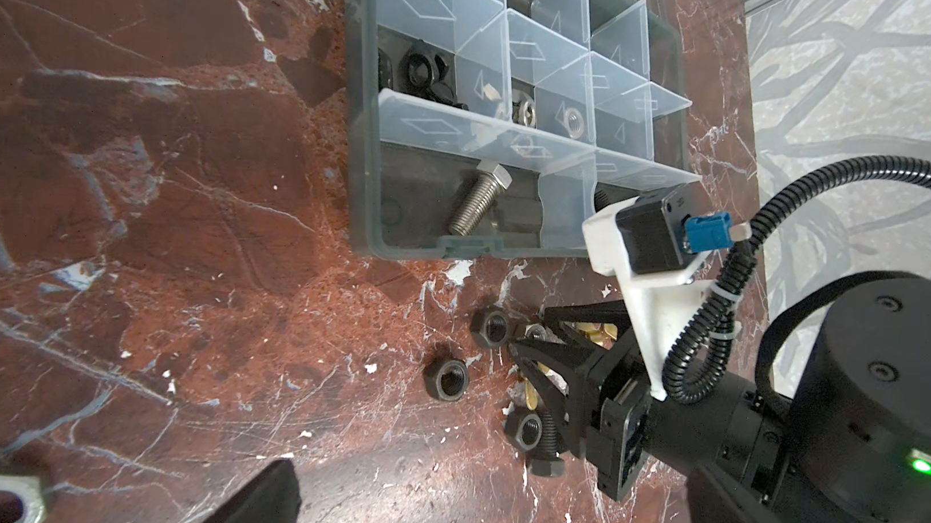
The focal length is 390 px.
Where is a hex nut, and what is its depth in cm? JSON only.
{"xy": [447, 374], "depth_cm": 24.1}
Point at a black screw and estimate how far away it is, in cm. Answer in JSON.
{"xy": [882, 369], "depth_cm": 11.2}
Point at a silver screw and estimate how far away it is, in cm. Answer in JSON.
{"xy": [493, 181], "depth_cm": 24.9}
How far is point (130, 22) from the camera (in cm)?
16.2
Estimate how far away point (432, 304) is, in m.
0.241
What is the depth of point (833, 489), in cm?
13.3
